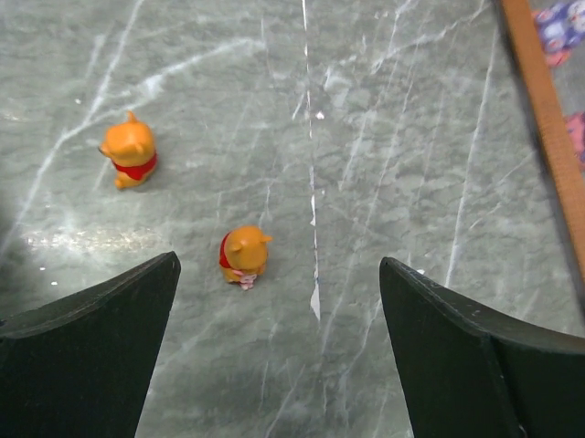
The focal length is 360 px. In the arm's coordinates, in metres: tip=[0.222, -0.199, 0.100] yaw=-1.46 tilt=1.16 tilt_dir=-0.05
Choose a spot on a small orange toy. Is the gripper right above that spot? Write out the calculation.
Small orange toy: at (129, 143)
Going straight down, the gripper lands at: (244, 276)
Error right in the picture ≈ -0.067 m
Error up in the picture ≈ 0.063 m
Picture right, in the arm's axes = (cos(yaw), sin(yaw)) = (cos(-1.46), sin(-1.46)) = (0.111, -0.994)
Picture up, in the arm's axes = (-sin(yaw), cos(yaw)) = (0.994, 0.111)
Move = error right · picture right + error up · picture up = -0.067 · (0.111, -0.994) + 0.063 · (0.994, 0.111) = (0.055, 0.074) m
Target = tip + move = (0.222, -0.199) + (0.055, 0.074) = (0.277, -0.125) m
Length of the move = √(0.055² + 0.074²) = 0.092 m
Lined up (within 0.02 m)? 0.092 ≥ 0.02, so no
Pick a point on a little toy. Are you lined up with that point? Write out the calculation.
Little toy: at (559, 23)
Going straight down, the gripper lands at: (244, 276)
Error right in the picture ≈ 0.287 m
Error up in the picture ≈ 0.251 m
Picture right, in the arm's axes = (cos(yaw), sin(yaw)) = (cos(-1.46), sin(-1.46)) = (0.111, -0.994)
Picture up, in the arm's axes = (-sin(yaw), cos(yaw)) = (0.994, 0.111)
Move = error right · picture right + error up · picture up = 0.287 · (0.111, -0.994) + 0.251 · (0.994, 0.111) = (0.281, -0.257) m
Target = tip + move = (0.222, -0.199) + (0.281, -0.257) = (0.503, -0.456) m
Length of the move = √(0.281² + (-0.257)²) = 0.381 m
Lined up (within 0.02 m)? 0.381 ≥ 0.02, so no
